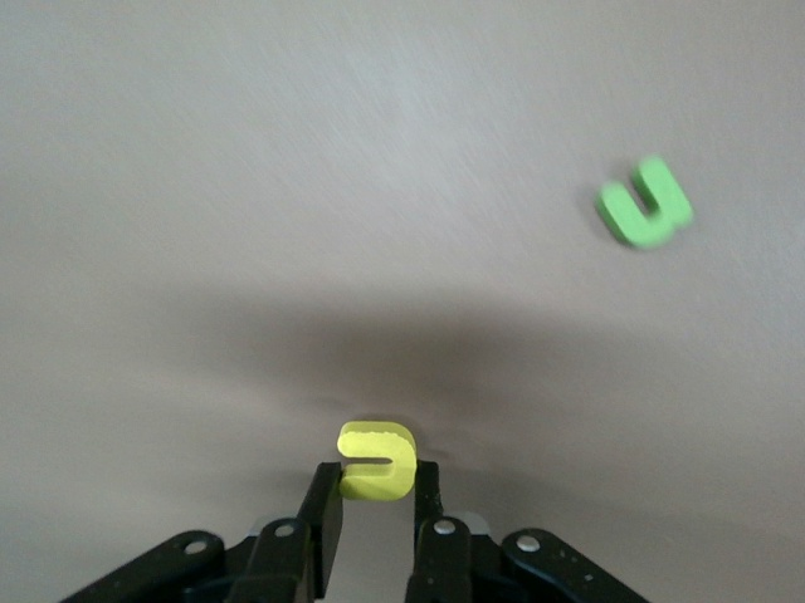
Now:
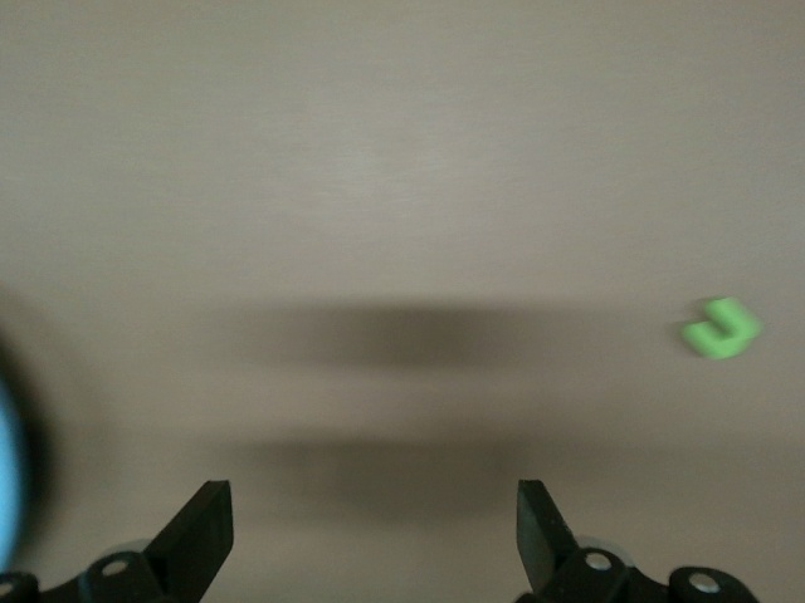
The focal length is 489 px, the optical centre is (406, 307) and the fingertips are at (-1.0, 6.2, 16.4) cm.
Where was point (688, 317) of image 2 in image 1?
[613, 182]
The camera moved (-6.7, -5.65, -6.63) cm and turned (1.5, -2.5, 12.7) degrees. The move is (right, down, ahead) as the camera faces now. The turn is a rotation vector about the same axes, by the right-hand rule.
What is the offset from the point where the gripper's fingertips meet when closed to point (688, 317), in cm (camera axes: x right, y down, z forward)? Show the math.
Match in image 1: (613, 182)
Lens distortion: small
Without the rotation = (613, 182) rotated by (-1.5, 2.5, -12.7) degrees = (605, 148)
Parallax in y = 148 - 317 = -169 px
Pixels from centre = 148 - 307 = -159 px
Depth = (focal length * move down - pixels from centre * move ahead) / parallax = (489 * (-5.65) - (-159) * (-6.63)) / (-169) = (-2762.85 - 1054.17) / (-169) = -3817.02 / (-169) = 22.6 cm
Right of the camera = (x - centre x) * depth / focal length = (688 - 406) * 22.6 / 489 = 13.0 cm
Down from the camera = (y - centre y) * depth / focal length = (317 - 307) * 22.6 / 489 = 0.5 cm
Offset = (right, down, depth) - fingertips = (13.0, 0.5, 22.6) - (-1.0, 6.2, 16.4) = (14.0, -5.7, 6.2) cm
Would the fingertips close on that exact spot? no
